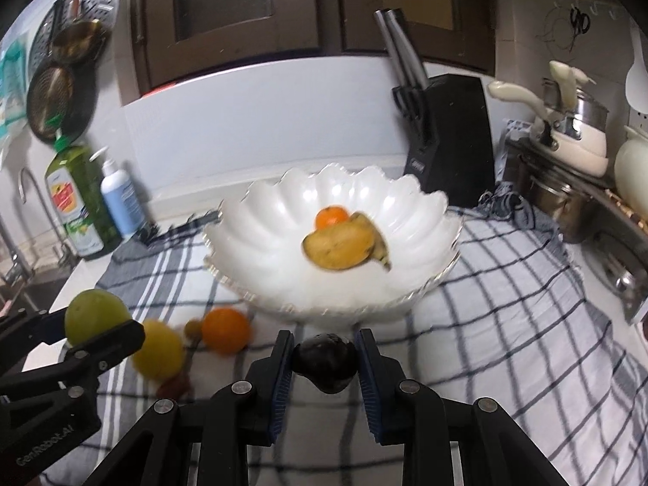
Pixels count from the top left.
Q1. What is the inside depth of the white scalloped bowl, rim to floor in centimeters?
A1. 6

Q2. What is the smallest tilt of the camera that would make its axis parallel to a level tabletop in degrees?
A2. 36

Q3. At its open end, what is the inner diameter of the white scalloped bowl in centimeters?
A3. 27

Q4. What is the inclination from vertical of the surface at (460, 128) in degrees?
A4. 1

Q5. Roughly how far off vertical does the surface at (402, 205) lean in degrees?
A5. 41

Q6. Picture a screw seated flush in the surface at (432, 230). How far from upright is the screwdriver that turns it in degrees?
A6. 58

